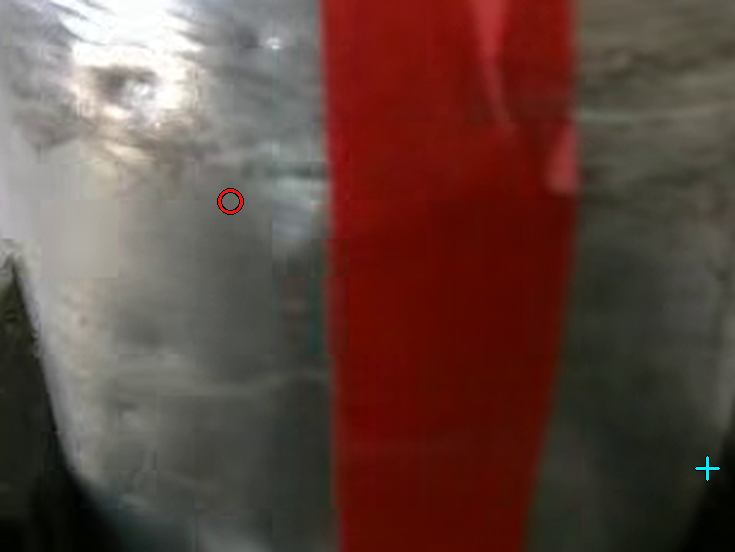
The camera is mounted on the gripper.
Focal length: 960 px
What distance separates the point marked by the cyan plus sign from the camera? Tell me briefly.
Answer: That's 66mm.
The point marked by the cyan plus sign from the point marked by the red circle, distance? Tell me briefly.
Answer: Roughly 37mm in a straight line.
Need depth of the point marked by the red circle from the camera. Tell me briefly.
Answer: It's about 54mm away.
